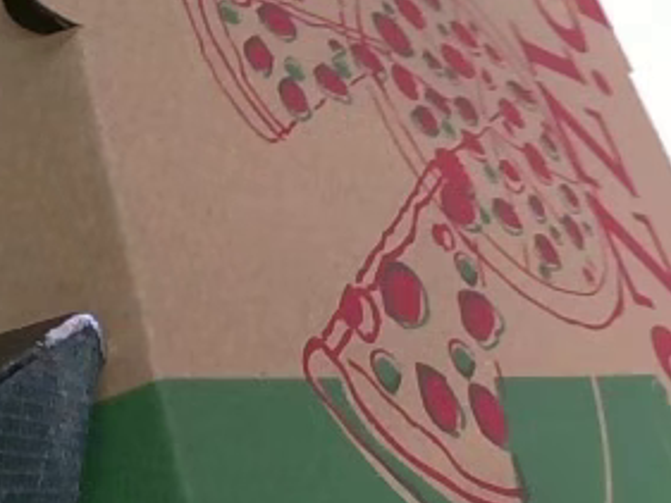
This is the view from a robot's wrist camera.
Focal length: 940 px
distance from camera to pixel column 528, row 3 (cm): 26.8
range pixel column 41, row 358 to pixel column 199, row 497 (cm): 2.6
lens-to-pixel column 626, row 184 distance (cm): 25.5
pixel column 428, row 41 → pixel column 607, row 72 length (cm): 10.5
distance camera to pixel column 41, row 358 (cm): 8.2
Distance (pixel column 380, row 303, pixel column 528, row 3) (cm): 15.4
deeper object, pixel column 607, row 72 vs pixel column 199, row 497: pixel column 607, row 72
